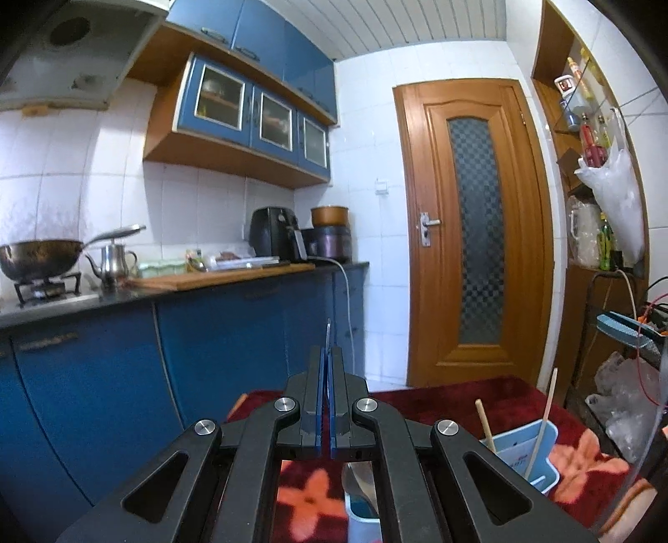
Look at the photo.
What's the camera's distance to pixel (495, 94)?
[a] 0.583 meters
[b] 2.663 meters
[c] 1.605 meters
[d] 0.968 meters
d
Tell me how far into the scene pixel (418, 277) sits, measured from the camera.
[a] 2.342 meters
[b] 7.174 meters
[c] 1.338 meters
[d] 4.099 meters
c
Work out whether pixel (291, 181) or pixel (278, 214) is the more distant one.
[a] pixel (278, 214)
[b] pixel (291, 181)
b
Is pixel (211, 169) at a shallower depth than pixel (524, 393)?
[a] No
[b] Yes
a
Find out if pixel (302, 269) is farther than 0.63 meters from the camera
[a] No
[b] Yes
b
Give me the direct distance from pixel (278, 214) to pixel (291, 181).
[a] 0.279 meters
[b] 0.489 meters
b
